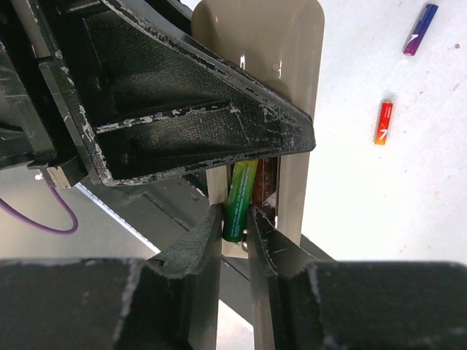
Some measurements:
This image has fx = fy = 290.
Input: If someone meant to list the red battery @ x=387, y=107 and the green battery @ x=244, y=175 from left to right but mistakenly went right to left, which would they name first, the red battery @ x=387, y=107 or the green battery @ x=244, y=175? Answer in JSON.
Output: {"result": "the red battery"}
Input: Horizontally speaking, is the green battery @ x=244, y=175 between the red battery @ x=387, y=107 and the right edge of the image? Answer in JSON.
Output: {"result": "no"}
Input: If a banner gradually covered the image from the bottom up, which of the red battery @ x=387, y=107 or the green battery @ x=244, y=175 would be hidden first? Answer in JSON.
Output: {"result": "the green battery"}
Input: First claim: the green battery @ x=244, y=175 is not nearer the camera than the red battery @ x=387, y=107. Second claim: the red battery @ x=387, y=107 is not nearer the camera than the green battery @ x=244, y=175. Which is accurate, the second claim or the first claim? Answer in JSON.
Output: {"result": "the second claim"}
